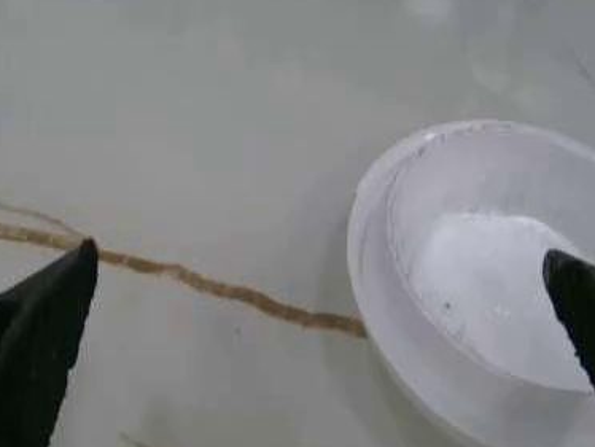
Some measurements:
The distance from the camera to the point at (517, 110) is 21 centimeters.
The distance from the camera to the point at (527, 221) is 18 centimeters.
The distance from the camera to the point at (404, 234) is 17 centimeters.
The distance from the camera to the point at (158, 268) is 16 centimeters.
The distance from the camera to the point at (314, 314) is 15 centimeters.
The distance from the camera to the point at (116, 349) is 14 centimeters.
